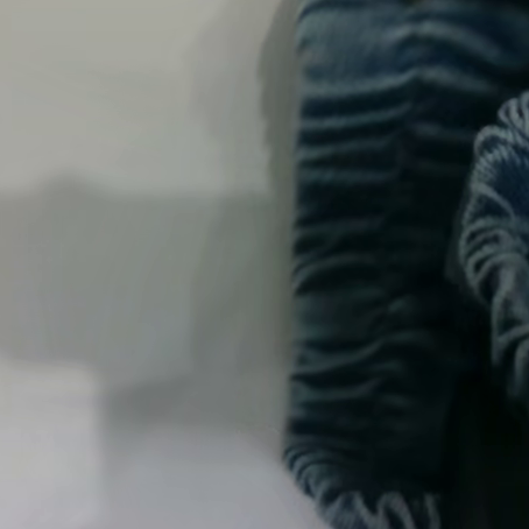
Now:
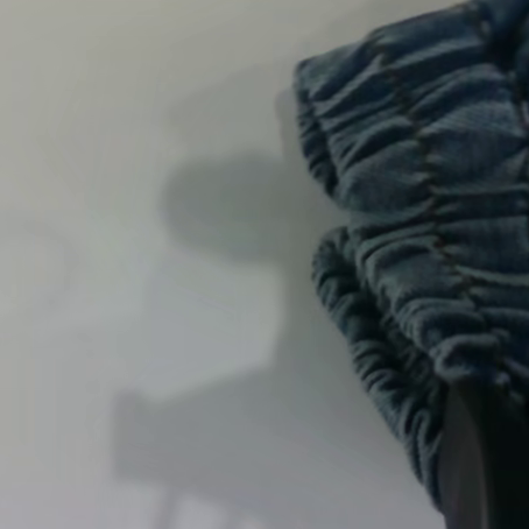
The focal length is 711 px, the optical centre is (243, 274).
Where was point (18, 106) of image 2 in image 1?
out of view
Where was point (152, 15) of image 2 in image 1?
out of view
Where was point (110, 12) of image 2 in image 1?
out of view
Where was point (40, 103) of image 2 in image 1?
out of view
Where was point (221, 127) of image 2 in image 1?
out of view
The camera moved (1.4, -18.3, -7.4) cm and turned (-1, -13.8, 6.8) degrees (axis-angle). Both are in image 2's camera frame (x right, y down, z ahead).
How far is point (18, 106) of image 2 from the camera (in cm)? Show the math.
Match in image 1: out of view, so can't triangulate
Depth ≈ 21.0 cm
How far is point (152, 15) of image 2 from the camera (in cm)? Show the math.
Match in image 1: out of view, so can't triangulate
Depth ≈ 21.2 cm
